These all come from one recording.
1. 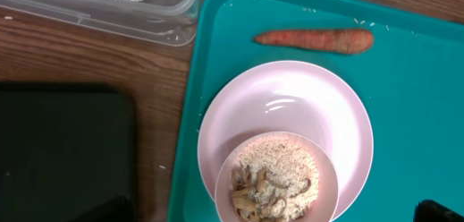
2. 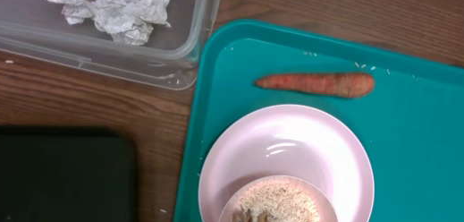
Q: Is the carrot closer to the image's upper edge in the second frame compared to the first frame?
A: no
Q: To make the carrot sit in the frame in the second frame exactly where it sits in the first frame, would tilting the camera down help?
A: yes
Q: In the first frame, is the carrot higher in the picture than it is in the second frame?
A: yes
